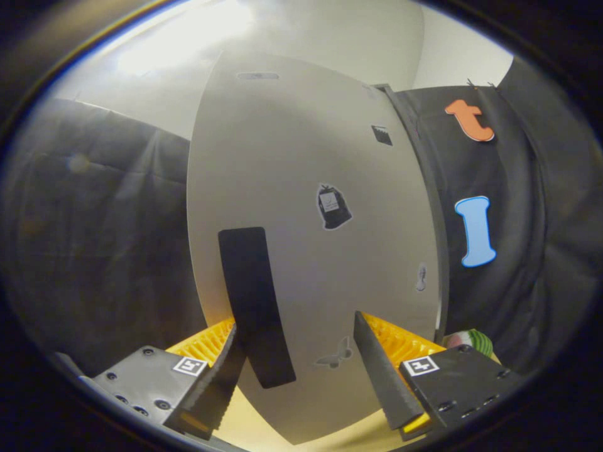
In this picture, how far from the camera is the point at (187, 317)? about 754 mm
What's the z-distance of the point at (453, 118) from the camera? about 587 mm
What is the distance between the camera and the point at (468, 284)? about 614 mm
What is the distance between the camera and the point at (152, 231)? about 723 mm
For this image, determine the depth of the point at (431, 159). about 688 mm
How far is the point at (436, 165) located from the point at (152, 231)? about 1233 mm
Any idea how far the point at (187, 317) is from the point at (453, 118)? about 1570 mm
